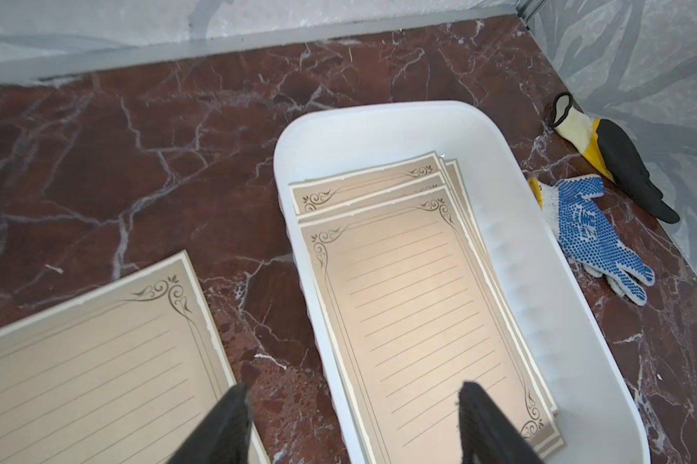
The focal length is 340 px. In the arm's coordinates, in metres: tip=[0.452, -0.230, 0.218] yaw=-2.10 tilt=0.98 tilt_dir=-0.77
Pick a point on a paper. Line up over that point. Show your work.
Paper: at (41, 419)
Spot straight below the gripper: (264, 395)
Offset right in the image ≈ -0.136 m
Offset up in the image ≈ -0.013 m
Image right, in the arm's axes = (cos(yaw), sin(yaw)) = (cos(-2.10), sin(-2.10)) = (-0.505, -0.863)
Image up, in the arm's axes = (-sin(yaw), cos(yaw)) = (0.863, -0.505)
Move = offset right * image right + offset up * image up = -0.136 * (-0.505, -0.863) + (-0.013) * (0.863, -0.505) = (0.057, 0.124) m
Target = tip + move = (0.452, -0.230) + (0.057, 0.124) = (0.509, -0.106) m
Length of the move = sqrt(0.057^2 + 0.124^2) = 0.136 m
Already lined up (within 0.02 m)? 0.136 >= 0.02, so no
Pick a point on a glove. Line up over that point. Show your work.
Glove: at (588, 238)
Spot straight below the gripper: (264, 395)
Offset right in the image ≈ 0.379 m
Offset up in the image ≈ 0.164 m
Image right, in the arm's axes = (cos(yaw), sin(yaw)) = (cos(-2.10), sin(-2.10)) = (-0.505, -0.863)
Image up, in the arm's axes = (-sin(yaw), cos(yaw)) = (0.863, -0.505)
Move = offset right * image right + offset up * image up = 0.379 * (-0.505, -0.863) + 0.164 * (0.863, -0.505) = (-0.050, -0.410) m
Target = tip + move = (0.452, -0.230) + (-0.050, -0.410) = (0.402, -0.640) m
Length of the move = sqrt((-0.050)^2 + (-0.410)^2) = 0.413 m
Already lined up (within 0.02 m)? 0.413 >= 0.02, so no
